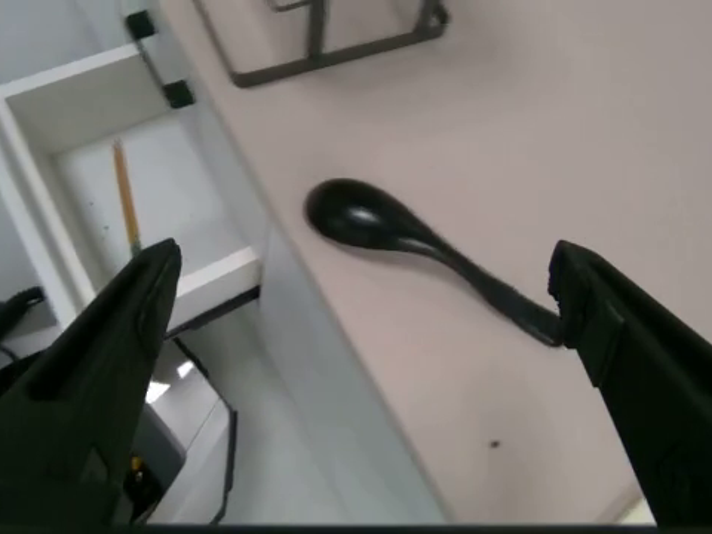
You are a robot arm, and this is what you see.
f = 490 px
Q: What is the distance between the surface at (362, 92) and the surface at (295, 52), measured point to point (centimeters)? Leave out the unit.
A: 4.7
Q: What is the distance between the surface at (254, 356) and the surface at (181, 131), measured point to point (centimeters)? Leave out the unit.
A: 42.5
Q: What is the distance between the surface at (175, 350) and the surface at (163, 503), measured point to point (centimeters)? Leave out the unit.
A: 22.5
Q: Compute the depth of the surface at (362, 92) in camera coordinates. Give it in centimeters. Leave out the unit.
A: 30.0
